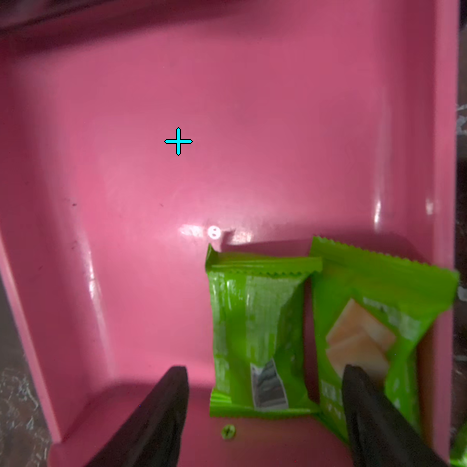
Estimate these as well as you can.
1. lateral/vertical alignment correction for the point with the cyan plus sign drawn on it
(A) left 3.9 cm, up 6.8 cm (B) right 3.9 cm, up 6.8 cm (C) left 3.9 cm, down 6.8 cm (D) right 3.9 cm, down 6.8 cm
A
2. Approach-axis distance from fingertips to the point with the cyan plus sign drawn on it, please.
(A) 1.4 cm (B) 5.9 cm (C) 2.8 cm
B
